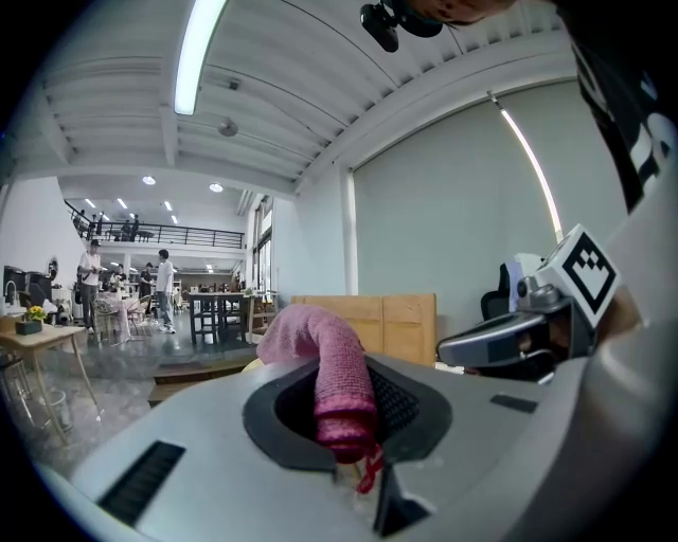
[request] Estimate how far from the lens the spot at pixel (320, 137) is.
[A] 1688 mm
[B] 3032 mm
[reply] [A] 1688 mm
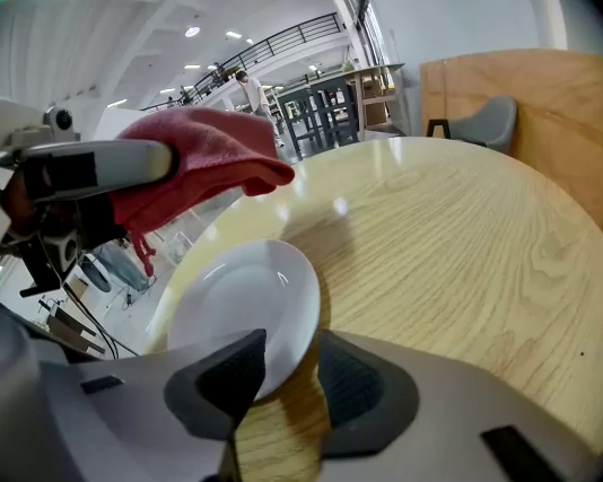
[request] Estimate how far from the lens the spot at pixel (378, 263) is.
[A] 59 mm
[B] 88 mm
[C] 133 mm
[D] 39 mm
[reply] [C] 133 mm
